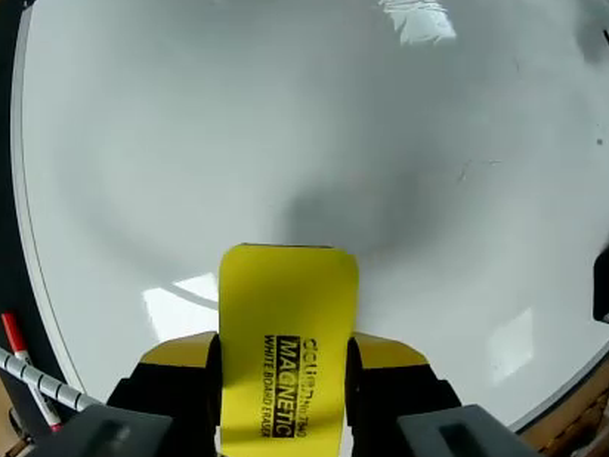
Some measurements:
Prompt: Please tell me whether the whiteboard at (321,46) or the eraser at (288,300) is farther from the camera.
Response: whiteboard

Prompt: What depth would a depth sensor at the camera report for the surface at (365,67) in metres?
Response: 0.194

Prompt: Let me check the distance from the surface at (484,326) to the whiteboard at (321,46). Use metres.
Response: 0.241

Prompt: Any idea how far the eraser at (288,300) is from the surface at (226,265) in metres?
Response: 0.023

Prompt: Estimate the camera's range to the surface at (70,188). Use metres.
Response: 0.181

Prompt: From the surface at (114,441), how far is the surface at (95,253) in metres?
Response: 0.182

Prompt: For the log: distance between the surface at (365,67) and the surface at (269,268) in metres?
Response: 0.167

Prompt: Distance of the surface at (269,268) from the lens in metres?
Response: 0.097

